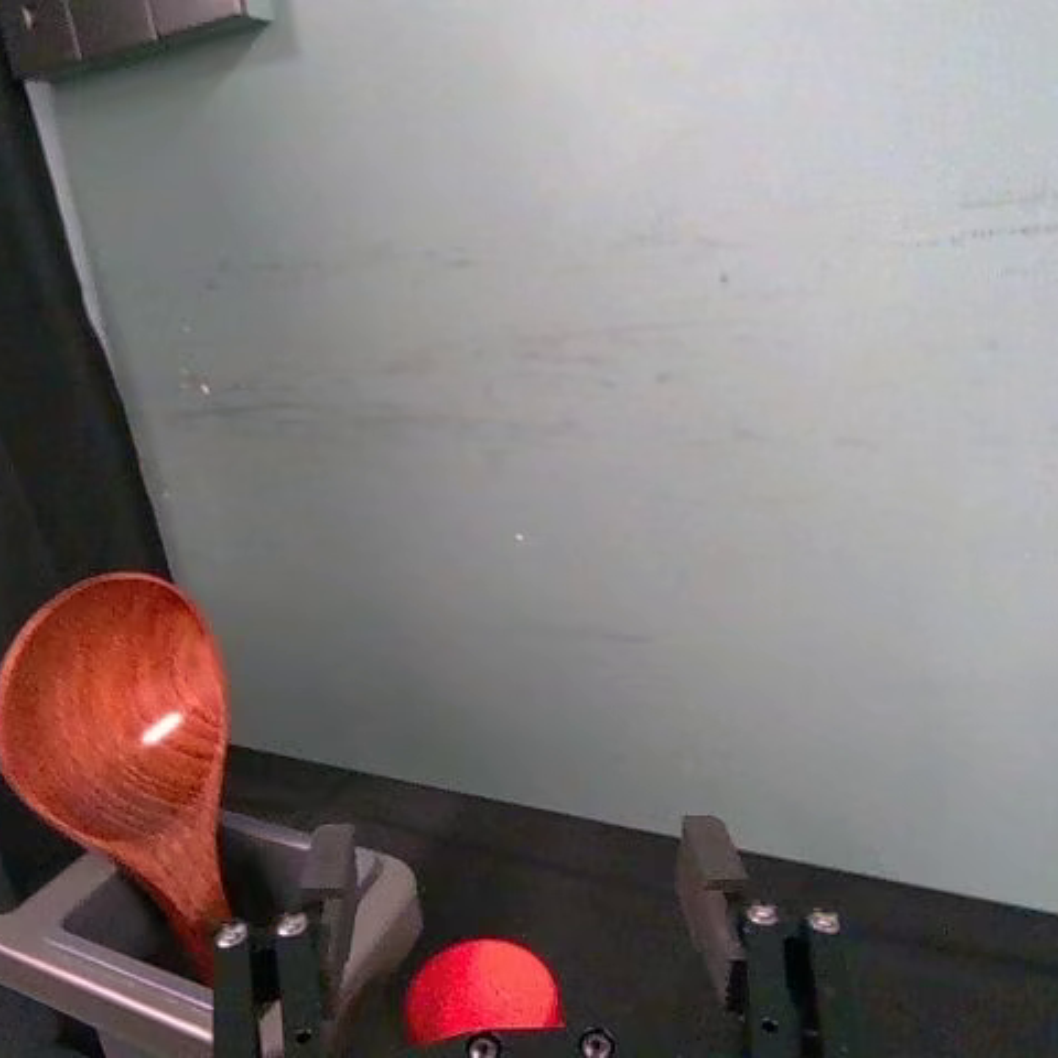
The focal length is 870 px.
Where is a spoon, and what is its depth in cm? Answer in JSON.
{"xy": [111, 715], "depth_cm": 21.7}
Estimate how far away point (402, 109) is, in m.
0.671
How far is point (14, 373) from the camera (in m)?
0.834
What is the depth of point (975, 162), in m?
0.532
